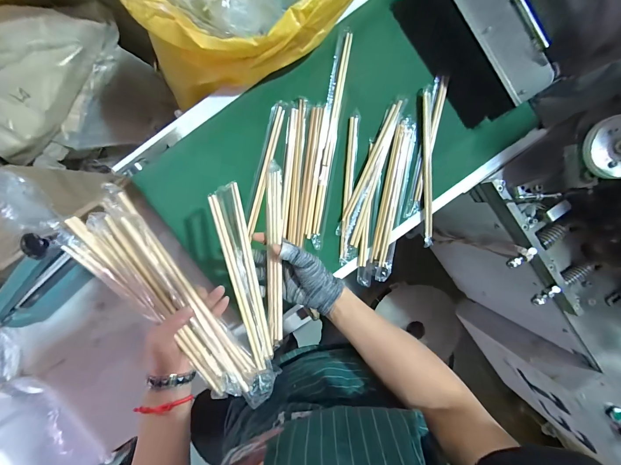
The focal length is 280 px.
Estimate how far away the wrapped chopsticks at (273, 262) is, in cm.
38.9
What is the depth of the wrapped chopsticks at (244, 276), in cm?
36.9
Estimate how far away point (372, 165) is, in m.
0.52
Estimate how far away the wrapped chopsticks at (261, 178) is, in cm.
51.7
